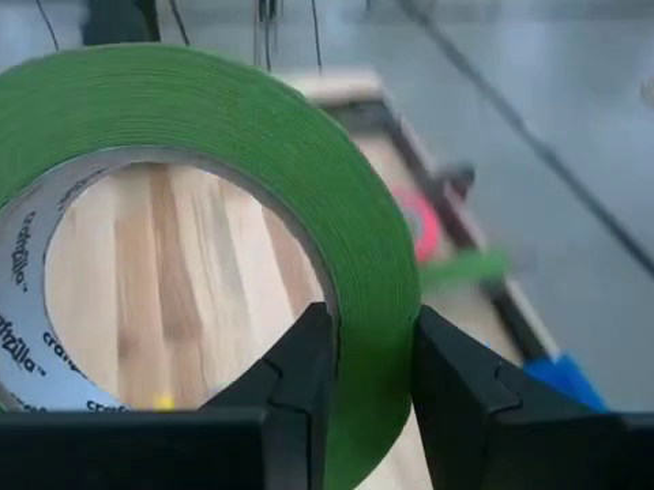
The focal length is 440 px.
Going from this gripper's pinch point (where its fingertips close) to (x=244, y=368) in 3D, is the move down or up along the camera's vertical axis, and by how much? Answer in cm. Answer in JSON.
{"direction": "down", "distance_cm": 10.1}

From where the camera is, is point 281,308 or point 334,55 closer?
point 281,308

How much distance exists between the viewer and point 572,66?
113.47 inches

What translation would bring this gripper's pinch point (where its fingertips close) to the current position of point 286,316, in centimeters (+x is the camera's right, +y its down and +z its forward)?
(-5.4, 5.7, 36.2)

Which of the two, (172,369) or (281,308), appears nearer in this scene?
(172,369)

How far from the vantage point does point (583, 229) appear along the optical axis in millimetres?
1872

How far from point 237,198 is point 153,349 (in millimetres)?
225

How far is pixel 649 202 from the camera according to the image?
80.39 inches

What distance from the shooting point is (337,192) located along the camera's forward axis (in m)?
0.090

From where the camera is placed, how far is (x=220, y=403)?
0.199 ft

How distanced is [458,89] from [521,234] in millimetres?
1107

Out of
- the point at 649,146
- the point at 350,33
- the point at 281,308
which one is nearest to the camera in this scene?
the point at 281,308

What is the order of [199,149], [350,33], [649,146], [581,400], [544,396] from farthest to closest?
[350,33]
[649,146]
[581,400]
[199,149]
[544,396]

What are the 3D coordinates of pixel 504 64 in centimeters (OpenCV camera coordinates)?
(112.2, -113.9, 277.6)

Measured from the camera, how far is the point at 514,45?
297.9cm

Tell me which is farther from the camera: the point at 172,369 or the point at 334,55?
the point at 334,55

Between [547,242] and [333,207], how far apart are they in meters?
1.923

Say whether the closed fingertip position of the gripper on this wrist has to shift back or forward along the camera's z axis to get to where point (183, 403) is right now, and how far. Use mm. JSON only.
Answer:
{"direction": "forward", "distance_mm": 292}

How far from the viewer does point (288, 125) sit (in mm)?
86

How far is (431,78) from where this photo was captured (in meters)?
2.560

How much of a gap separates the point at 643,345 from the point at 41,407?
73.28 inches

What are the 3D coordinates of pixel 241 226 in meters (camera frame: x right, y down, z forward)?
(-0.105, -0.022, 0.545)

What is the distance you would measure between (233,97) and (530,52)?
340.1 cm

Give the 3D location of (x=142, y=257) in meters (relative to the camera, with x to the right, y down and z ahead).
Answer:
(-0.209, 0.015, 0.499)

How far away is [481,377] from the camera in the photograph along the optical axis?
0.224 ft

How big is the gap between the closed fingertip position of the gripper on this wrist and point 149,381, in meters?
0.365

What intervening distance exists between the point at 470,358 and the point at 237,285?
17.07 inches
